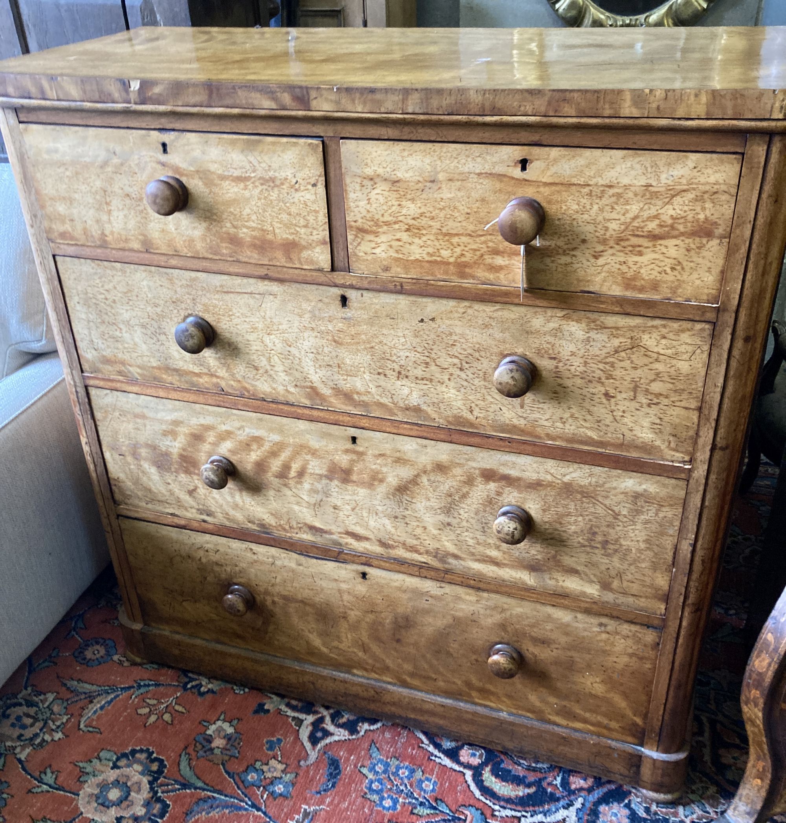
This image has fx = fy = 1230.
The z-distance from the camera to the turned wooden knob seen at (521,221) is 141.7 cm.
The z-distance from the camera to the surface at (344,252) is 156.2 cm.
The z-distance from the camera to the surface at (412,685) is 189.3 cm.
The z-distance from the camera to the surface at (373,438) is 168.8 cm.
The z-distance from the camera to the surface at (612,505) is 160.4 cm.
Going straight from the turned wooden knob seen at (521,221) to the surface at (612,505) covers 41.3 cm.
